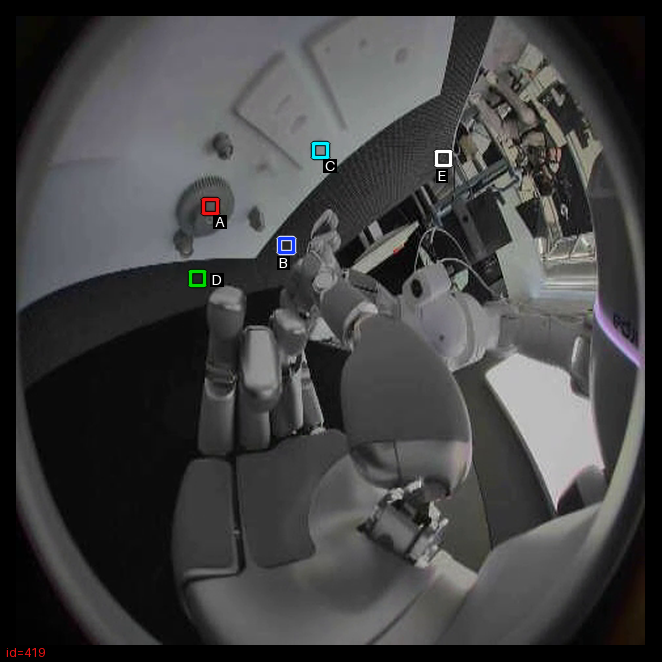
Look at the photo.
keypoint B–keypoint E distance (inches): 19.0
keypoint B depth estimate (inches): 14.4
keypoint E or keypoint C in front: keypoint C
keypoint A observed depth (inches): 5.1
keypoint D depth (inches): 9.3
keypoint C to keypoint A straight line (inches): 5.3
